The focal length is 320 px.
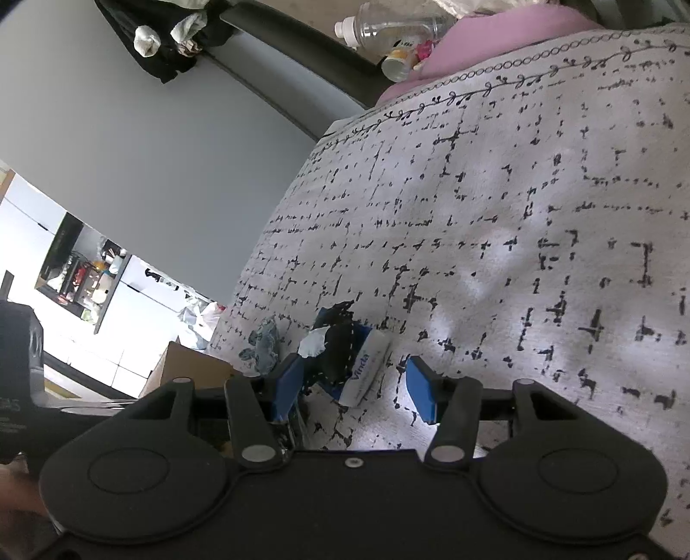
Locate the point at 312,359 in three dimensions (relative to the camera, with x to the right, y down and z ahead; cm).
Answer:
(-2.5, 4.6, 19.1)

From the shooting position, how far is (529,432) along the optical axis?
0.189ft

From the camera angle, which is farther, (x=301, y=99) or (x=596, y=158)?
(x=301, y=99)

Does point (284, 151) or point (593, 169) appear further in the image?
point (284, 151)

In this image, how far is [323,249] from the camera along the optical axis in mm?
337

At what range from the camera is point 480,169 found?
0.699 feet

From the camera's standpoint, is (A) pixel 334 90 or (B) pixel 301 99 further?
(B) pixel 301 99

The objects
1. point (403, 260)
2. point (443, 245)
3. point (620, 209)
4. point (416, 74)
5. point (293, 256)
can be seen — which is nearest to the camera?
point (620, 209)

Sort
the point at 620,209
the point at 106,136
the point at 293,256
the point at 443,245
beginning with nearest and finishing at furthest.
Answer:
the point at 620,209 → the point at 443,245 → the point at 293,256 → the point at 106,136

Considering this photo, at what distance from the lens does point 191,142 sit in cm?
116.9

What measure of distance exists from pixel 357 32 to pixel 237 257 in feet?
3.666

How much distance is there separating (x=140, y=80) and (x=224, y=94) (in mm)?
417

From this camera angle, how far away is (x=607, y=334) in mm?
99

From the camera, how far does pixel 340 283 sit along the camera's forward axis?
285mm

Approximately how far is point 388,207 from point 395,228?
0.029 meters

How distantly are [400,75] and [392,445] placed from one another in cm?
60.6

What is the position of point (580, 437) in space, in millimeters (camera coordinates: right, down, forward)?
(50, 34, 52)

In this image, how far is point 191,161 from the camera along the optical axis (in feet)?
3.903

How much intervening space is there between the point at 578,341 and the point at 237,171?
4.783 feet

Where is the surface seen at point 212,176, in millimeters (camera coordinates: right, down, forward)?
(-620, -471, 1255)

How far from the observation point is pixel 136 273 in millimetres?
2069

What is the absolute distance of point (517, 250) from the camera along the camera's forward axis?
0.525ft
